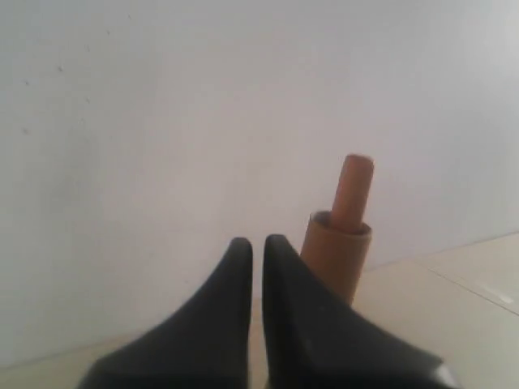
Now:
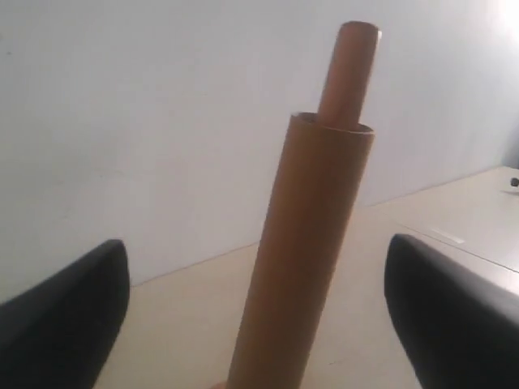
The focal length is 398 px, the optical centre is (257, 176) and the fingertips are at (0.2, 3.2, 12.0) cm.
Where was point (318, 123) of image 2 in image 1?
[329, 224]
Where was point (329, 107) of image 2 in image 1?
[338, 210]
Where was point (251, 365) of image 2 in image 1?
out of view
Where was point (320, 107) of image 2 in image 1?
[333, 208]
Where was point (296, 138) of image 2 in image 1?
[313, 237]
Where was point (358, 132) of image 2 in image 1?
[356, 235]
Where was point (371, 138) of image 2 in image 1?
[368, 240]
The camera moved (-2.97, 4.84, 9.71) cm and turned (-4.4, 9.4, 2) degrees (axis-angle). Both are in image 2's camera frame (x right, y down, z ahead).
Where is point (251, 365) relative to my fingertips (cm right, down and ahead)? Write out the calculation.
Match in image 1: out of view, so can't triangulate
Depth by eye ≈ 26.4 cm
Right of the camera = (x − centre x) × depth ÷ focal length = (251 − 257) × 26.4 ÷ 398 = -0.4 cm
Down from the camera = (y − centre y) × depth ÷ focal length = (365 − 176) × 26.4 ÷ 398 = 12.5 cm
From the fingertips = (right, down, depth) − fingertips = (-0.4, 12.5, 26.4) − (0.2, 3.2, 12.0) = (-0.6, 9.3, 14.4) cm
Would the fingertips close on that exact spot? no
